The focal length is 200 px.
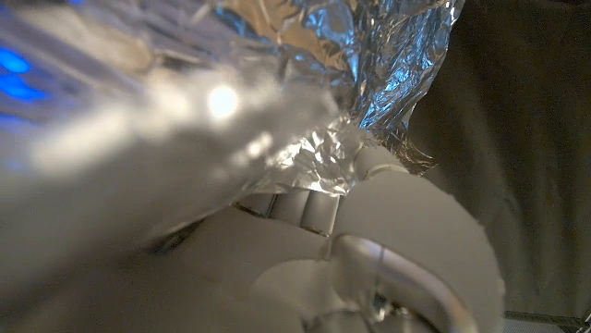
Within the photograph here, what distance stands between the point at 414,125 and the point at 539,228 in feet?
1.46

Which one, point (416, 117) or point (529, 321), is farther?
point (529, 321)

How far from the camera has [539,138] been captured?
1.545ft

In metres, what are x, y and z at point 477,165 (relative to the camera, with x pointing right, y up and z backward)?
(0.419, 0.019, -0.481)

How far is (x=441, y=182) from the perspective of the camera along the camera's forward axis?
0.49 metres

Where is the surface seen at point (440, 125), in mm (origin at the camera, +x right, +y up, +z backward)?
(311, 99, -454)

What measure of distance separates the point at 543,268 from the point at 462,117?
487mm

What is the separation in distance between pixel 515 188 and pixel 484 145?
14.1cm

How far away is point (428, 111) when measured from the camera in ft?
1.46

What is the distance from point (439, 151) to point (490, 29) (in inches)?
9.32

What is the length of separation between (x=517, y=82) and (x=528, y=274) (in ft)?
1.59

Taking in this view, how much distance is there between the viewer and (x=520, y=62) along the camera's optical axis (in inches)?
16.91

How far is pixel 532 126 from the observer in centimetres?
46.3

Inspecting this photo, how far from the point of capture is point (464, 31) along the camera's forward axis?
0.41 m

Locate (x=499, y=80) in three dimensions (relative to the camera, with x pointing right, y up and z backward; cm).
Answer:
(42.5, 18.4, -43.6)

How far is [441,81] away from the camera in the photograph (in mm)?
430

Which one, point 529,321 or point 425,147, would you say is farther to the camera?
point 529,321

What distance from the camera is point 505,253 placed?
54.6cm

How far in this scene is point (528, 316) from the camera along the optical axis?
60.4cm

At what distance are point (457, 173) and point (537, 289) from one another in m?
0.44

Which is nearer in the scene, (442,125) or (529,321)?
(442,125)
